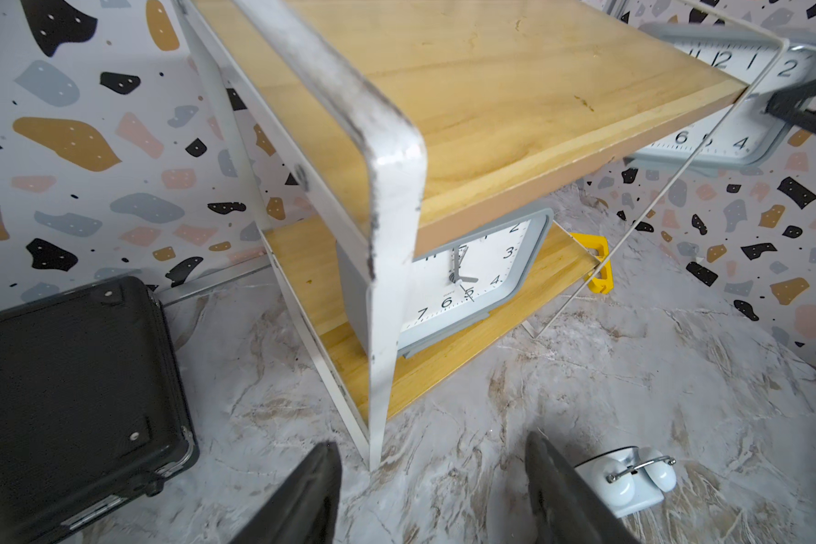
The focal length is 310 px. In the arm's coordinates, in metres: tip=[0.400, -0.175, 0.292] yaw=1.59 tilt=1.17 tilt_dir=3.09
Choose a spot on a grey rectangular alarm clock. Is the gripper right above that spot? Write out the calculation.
Grey rectangular alarm clock: pixel (471, 274)
Spot straight below the gripper: (389, 523)
Offset right in the image ≈ 0.036 m
Offset up in the image ≈ 0.123 m
Image right, in the arm's axes = (cos(yaw), sin(yaw)) = (cos(1.59), sin(1.59)) = (-0.019, 1.000)
Image up, in the arm's axes = (-sin(yaw), cos(yaw)) = (-1.000, -0.019)
Move = offset right × image right + offset up × image up = 0.036 × (-0.019, 1.000) + 0.123 × (-1.000, -0.019) = (-0.124, 0.034) m
Goal = tip + move = (0.400, -0.175) + (-0.124, 0.034) = (0.276, -0.141) m
Distance to move = √((-0.124)² + 0.034²) = 0.129 m
Lined up (within 0.02 m)? 0.129 ≥ 0.02, so no
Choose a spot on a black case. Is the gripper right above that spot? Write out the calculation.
Black case: pixel (96, 422)
Spot straight below the gripper: (389, 523)
Offset right in the image ≈ -0.259 m
Offset up in the image ≈ 0.059 m
Image right, in the arm's axes = (cos(yaw), sin(yaw)) = (cos(1.59), sin(1.59)) = (-0.019, 1.000)
Image up, in the arm's axes = (-sin(yaw), cos(yaw)) = (-1.000, -0.019)
Move = offset right × image right + offset up × image up = -0.259 × (-0.019, 1.000) + 0.059 × (-1.000, -0.019) = (-0.054, -0.260) m
Goal = tip + move = (0.400, -0.175) + (-0.054, -0.260) = (0.346, -0.435) m
Distance to move = √((-0.054)² + (-0.260)²) = 0.266 m
Lined up (within 0.02 m)? 0.266 ≥ 0.02, so no
